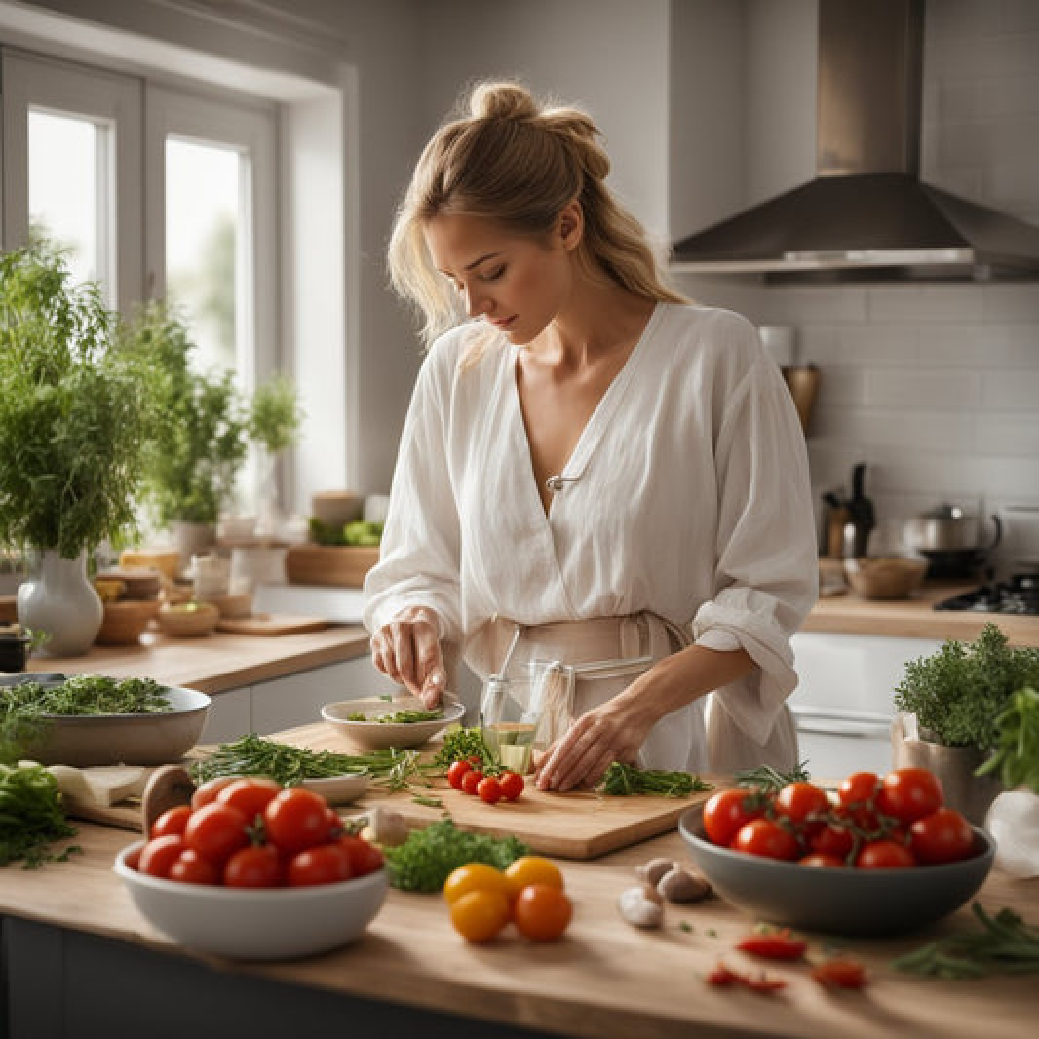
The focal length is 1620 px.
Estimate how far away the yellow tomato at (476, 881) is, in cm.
156.9
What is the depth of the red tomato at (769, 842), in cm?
157.6
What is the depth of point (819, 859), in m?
1.535
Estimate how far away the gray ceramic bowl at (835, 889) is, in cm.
152.9
